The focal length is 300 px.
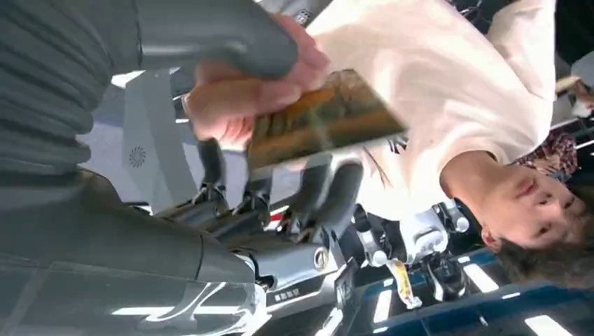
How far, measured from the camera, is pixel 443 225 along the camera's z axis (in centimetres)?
183.0

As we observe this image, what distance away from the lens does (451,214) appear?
1.932m

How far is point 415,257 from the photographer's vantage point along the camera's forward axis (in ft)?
6.092

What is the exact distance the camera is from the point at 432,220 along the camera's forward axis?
71.19 inches

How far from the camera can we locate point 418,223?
1807mm

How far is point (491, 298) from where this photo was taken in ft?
9.868

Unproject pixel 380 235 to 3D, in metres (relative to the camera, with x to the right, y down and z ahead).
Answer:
(0.498, 0.395, 1.832)

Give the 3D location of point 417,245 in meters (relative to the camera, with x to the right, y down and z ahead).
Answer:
(0.718, 0.452, 1.817)

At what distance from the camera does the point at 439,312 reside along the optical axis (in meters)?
3.207

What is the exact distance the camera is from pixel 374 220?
1.836 meters

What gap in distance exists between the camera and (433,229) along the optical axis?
5.943ft
